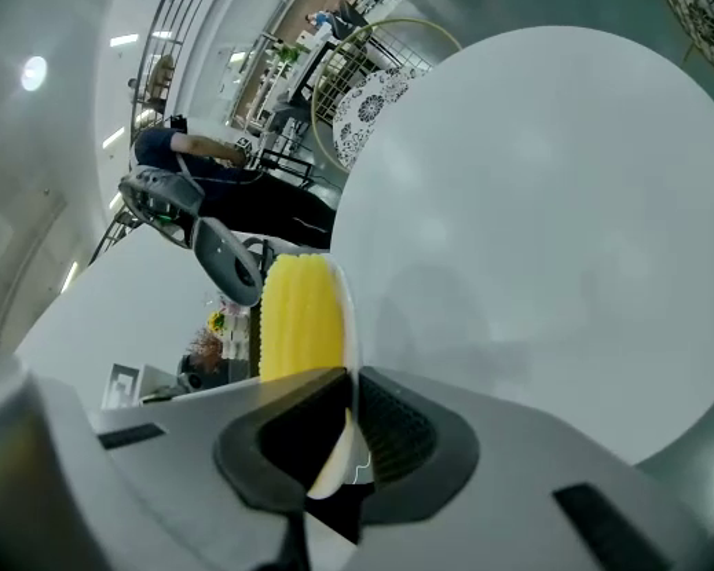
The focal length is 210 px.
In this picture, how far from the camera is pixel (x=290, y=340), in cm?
12 cm
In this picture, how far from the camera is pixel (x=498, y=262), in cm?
15 cm
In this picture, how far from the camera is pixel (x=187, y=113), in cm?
254 cm
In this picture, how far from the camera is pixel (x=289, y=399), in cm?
7 cm
